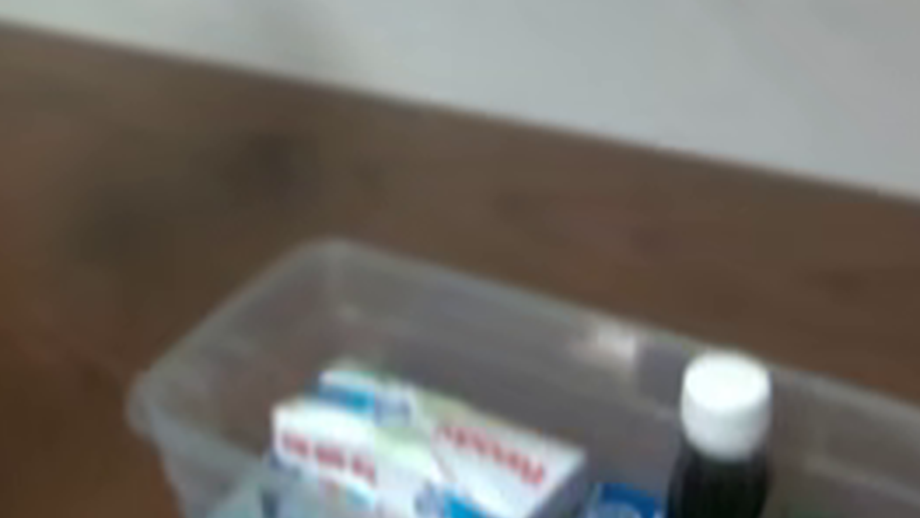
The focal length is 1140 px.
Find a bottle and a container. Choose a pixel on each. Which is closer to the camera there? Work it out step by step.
Bottle: at (718, 491), depth ≈ 38.8 cm
Container: at (229, 358), depth ≈ 47.4 cm
Depths: 38.8 < 47.4
Closer: bottle
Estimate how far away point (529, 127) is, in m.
0.813
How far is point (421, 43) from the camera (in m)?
0.834
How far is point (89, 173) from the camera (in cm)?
79.3
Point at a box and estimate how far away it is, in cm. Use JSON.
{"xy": [421, 456], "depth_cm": 44.3}
